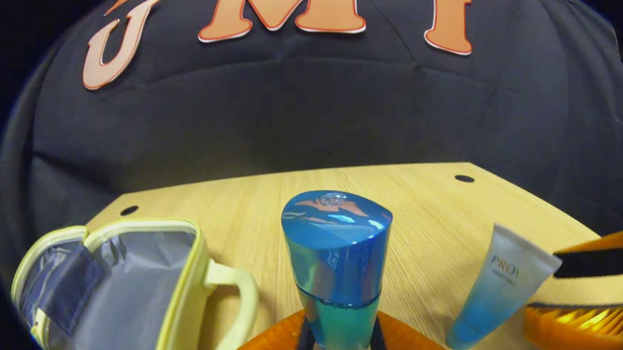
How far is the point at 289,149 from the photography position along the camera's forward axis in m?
0.602

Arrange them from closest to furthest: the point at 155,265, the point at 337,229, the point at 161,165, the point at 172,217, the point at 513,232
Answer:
the point at 337,229, the point at 513,232, the point at 155,265, the point at 172,217, the point at 161,165

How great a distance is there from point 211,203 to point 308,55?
0.433 metres

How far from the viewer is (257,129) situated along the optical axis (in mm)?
565

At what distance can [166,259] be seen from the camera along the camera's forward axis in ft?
0.874

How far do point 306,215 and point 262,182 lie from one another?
0.516 metres

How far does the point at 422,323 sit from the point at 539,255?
0.151 meters

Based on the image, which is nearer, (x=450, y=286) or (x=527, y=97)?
(x=450, y=286)

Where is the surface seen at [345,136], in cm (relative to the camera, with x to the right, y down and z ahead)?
(8.5, -11.3, 59.5)

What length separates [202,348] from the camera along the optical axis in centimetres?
15.4

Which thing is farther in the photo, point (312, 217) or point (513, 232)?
point (513, 232)

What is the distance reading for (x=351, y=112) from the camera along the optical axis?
0.564m

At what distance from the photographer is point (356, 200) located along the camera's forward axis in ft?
0.282

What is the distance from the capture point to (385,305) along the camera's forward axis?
0.202 m

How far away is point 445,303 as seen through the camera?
0.188 meters

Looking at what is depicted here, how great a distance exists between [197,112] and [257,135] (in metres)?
0.169

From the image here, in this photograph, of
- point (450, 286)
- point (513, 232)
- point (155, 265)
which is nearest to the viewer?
point (513, 232)

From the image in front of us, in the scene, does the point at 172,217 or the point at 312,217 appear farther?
the point at 172,217

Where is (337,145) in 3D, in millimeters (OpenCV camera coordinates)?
(64, -88, 606)

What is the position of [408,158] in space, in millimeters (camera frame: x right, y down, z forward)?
(277, -60, 641)

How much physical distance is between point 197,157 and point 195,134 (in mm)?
72

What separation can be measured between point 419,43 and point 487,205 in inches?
18.63

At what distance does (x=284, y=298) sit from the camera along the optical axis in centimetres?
23.3
